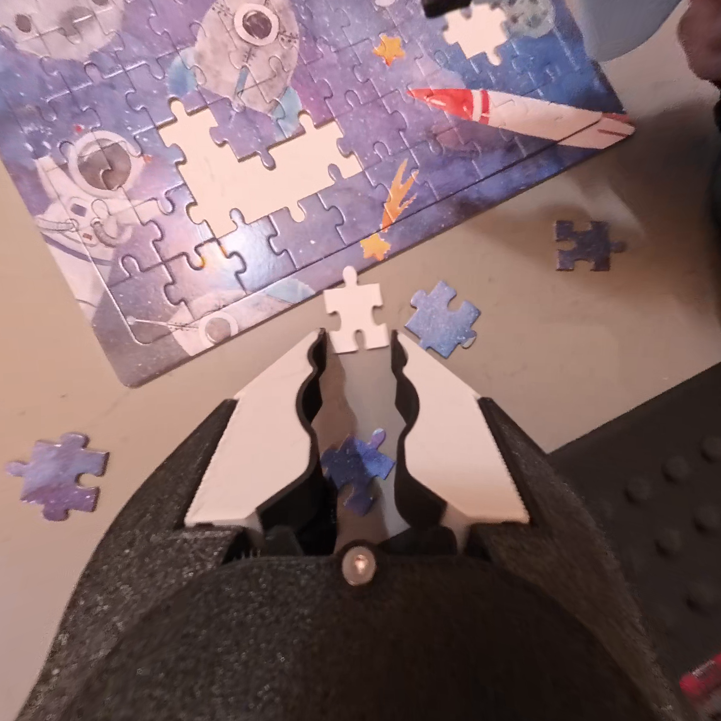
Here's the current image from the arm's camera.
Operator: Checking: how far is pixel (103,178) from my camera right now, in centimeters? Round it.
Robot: Approx. 15 cm.
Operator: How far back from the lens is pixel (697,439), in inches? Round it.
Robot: Approx. 6 in.
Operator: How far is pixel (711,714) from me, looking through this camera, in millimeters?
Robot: Approx. 128 mm.
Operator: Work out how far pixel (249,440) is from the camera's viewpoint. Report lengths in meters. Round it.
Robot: Approx. 0.08 m.
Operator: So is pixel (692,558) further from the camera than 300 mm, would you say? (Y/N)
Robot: N.
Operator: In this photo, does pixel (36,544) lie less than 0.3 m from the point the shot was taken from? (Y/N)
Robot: Y.
